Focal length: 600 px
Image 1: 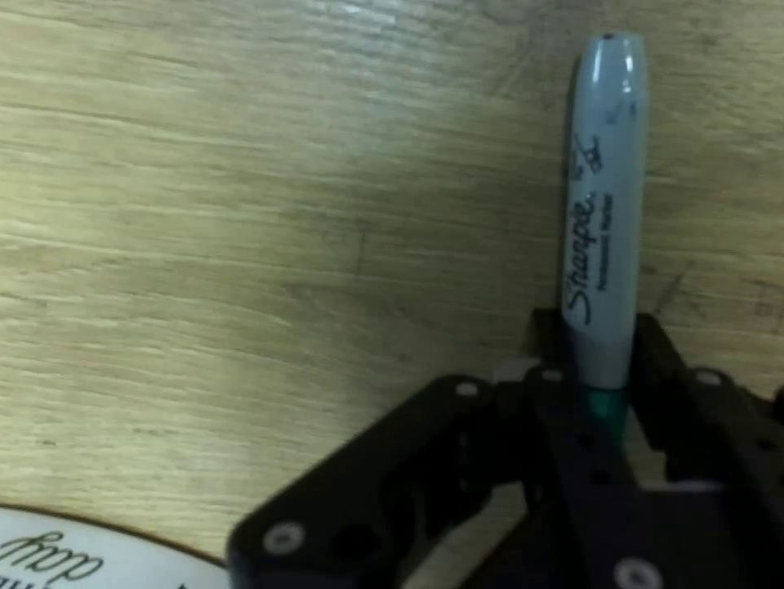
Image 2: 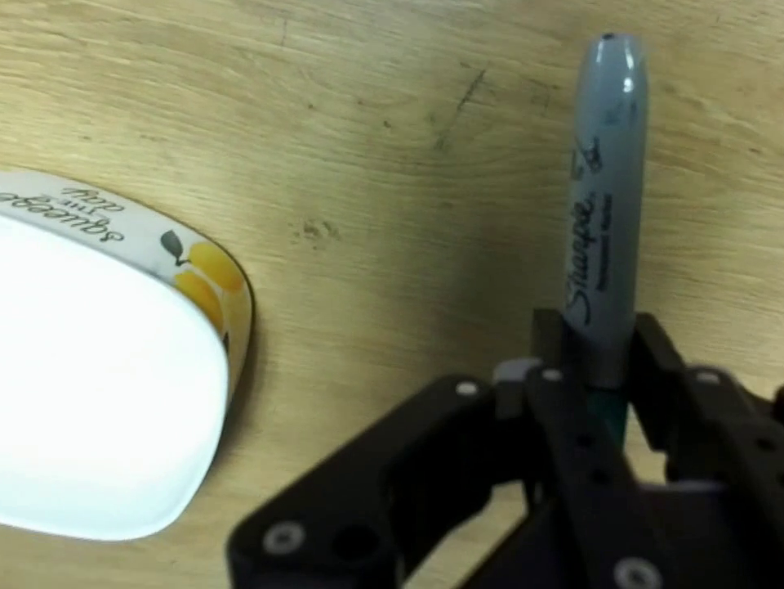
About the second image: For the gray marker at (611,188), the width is 1.6 centimetres.
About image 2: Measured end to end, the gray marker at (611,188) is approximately 8.5 centimetres.
